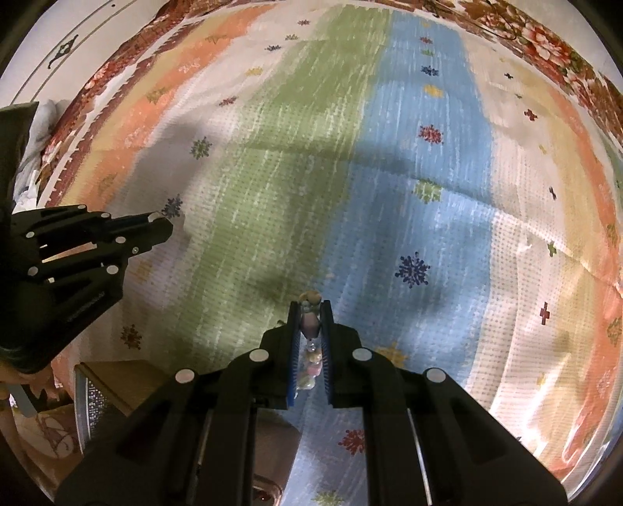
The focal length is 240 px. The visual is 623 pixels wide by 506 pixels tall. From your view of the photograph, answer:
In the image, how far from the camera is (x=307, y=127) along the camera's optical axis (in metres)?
0.177

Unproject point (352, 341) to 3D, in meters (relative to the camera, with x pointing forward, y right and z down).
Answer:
(0.089, 0.016, 0.035)

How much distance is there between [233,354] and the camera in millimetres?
143

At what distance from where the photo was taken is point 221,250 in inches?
6.34

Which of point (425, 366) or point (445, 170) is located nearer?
point (425, 366)

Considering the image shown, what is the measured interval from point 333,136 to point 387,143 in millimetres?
43

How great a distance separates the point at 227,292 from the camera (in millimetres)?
154

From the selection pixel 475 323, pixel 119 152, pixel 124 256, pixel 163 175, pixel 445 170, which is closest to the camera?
pixel 124 256

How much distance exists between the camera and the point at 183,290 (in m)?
0.157

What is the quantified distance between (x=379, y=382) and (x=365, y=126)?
0.592 ft

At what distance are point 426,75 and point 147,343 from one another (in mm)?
377

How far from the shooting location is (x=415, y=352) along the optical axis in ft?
0.426

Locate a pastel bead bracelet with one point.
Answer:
(310, 325)

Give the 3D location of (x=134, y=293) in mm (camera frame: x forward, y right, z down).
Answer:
(158, -148, 34)

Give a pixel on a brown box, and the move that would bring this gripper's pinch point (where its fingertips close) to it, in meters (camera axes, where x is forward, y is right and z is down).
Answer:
[125, 382], offset (-0.027, -0.122, 0.048)

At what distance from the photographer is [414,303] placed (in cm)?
13.8

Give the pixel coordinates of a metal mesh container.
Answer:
(90,405)

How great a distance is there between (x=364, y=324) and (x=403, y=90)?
0.212 metres

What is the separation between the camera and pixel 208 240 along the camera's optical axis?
0.164 m

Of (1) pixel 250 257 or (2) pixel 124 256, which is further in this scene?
(1) pixel 250 257
